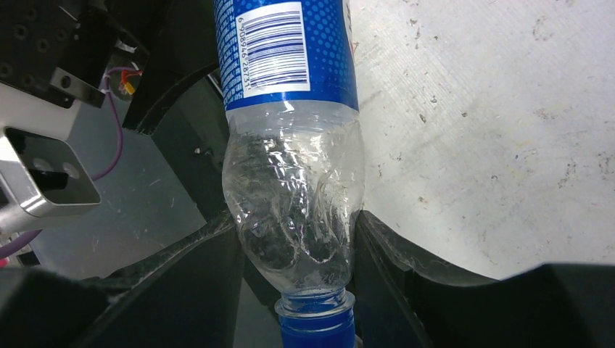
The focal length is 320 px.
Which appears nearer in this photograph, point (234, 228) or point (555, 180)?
point (234, 228)

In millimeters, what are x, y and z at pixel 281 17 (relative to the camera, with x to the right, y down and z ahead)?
(-8, -52, 104)

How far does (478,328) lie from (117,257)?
24.34 inches

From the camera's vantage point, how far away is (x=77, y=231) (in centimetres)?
56.7

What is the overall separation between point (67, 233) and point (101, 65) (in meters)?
0.55

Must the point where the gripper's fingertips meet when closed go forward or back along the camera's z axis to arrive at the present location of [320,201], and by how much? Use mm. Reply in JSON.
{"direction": "back", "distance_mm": 40}

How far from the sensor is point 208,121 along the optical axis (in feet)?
1.50

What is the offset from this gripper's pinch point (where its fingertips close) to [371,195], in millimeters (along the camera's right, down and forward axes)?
(86, 9, 246)

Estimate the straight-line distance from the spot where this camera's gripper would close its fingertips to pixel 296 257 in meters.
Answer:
0.04

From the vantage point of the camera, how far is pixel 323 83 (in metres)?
0.11

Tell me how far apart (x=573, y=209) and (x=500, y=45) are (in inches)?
7.54

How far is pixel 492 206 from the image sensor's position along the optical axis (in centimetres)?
35.3

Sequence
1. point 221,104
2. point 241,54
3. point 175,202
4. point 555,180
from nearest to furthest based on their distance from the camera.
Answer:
1. point 241,54
2. point 555,180
3. point 221,104
4. point 175,202

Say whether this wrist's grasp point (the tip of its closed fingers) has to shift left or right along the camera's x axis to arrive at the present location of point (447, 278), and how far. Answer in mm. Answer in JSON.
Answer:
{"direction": "right", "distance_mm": 33}

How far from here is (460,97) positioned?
0.35 metres

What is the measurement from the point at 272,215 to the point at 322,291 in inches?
1.28

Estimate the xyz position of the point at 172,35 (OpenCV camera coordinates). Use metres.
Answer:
(-0.078, -0.081, 0.183)

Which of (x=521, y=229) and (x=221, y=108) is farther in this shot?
(x=221, y=108)

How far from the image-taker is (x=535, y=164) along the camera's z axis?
0.34 meters

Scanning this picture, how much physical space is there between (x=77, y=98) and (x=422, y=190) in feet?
1.12

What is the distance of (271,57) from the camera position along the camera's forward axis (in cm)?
10.5

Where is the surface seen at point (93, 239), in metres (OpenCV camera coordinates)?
(-0.376, 0.118, 0.554)

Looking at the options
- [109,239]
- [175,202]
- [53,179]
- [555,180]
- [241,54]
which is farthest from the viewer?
[109,239]

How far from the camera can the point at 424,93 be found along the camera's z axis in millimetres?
367

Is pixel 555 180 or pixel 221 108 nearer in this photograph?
pixel 555 180

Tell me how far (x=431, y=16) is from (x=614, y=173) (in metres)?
0.25

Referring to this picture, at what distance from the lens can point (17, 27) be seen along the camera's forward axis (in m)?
0.12
